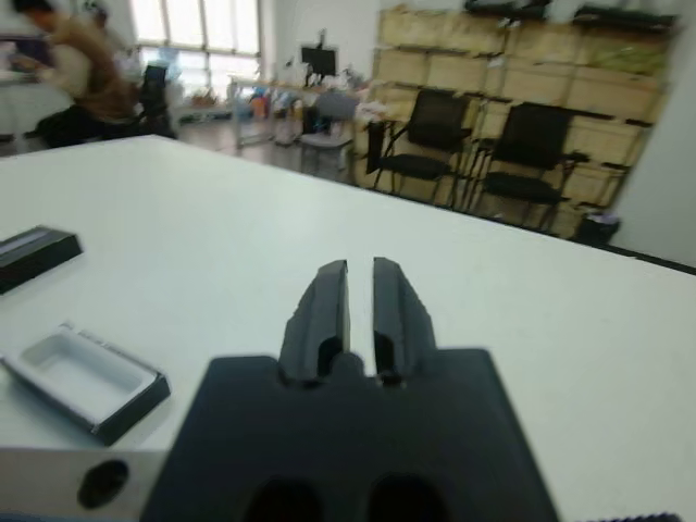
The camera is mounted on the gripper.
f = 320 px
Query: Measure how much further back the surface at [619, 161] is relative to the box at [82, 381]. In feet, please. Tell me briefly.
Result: Depth difference is 7.1 ft.
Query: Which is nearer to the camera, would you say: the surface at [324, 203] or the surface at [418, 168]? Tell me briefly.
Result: It looks like the surface at [324, 203] is nearer.
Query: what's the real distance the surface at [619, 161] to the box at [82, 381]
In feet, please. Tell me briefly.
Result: About 10.5 ft, straight-line.
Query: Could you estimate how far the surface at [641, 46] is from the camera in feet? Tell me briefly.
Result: The surface at [641, 46] sits about 7.4 ft away.
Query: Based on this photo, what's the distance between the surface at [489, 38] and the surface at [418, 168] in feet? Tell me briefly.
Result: Straight line: 4.2 ft.
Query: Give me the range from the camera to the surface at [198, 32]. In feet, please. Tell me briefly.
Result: Close to 13.3 ft.
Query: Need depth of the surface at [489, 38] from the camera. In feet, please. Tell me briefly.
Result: The surface at [489, 38] sits about 8.6 ft away.
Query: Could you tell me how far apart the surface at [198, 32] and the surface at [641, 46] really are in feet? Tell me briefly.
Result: Estimated: 15.5 ft.
